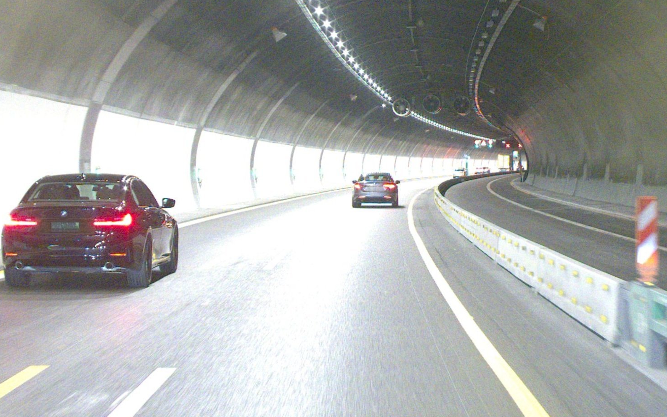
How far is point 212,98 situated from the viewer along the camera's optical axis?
55.1m

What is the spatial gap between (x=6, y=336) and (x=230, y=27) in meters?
33.8

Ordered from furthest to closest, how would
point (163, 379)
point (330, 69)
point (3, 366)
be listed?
point (330, 69) → point (3, 366) → point (163, 379)

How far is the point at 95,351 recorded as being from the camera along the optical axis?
517 inches

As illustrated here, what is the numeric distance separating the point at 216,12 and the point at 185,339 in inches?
1185

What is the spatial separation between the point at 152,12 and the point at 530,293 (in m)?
19.4

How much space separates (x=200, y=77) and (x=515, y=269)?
2780cm

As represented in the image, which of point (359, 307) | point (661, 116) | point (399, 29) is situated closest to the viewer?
point (359, 307)

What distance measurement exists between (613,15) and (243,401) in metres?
39.5

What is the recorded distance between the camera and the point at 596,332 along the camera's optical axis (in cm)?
1472

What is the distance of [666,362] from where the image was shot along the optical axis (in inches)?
460

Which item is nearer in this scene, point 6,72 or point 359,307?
point 359,307

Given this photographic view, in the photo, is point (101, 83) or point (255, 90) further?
point (255, 90)

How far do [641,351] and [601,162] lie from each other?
6458cm

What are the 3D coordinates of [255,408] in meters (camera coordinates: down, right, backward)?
(1.27, -0.50, -10.02)

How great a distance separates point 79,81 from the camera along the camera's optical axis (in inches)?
1361

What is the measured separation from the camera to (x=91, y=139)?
124ft

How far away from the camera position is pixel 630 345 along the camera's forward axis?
42.8ft

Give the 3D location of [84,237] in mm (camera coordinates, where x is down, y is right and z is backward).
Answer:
(328, -2872, -17966)

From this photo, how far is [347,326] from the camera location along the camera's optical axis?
15.3m

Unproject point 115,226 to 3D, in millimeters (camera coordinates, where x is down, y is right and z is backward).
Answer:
(209, -2532, -18098)

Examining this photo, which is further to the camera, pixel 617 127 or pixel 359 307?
pixel 617 127

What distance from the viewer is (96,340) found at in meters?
13.9
